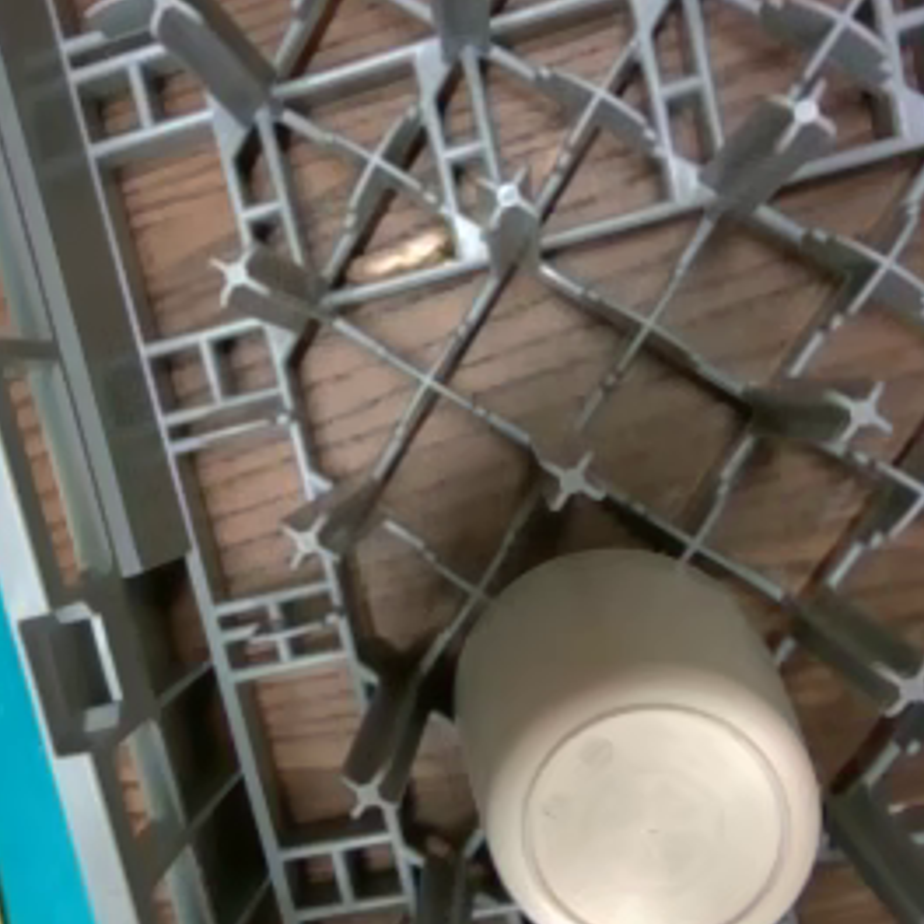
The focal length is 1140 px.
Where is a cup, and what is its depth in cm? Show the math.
Position in the image: (649, 796)
Opposite edges: (480, 812), (789, 709)
Size in the image = sqrt((789 - 480)**2 + (812 - 709)**2) = 326 px
True size ~ 5.6 cm
Distance from the camera = focal length * true size / size in the image = 1140 * 5.6 / 326 = 19.6 cm
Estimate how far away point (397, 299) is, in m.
0.295
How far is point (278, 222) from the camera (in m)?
0.294
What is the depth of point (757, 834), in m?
0.191
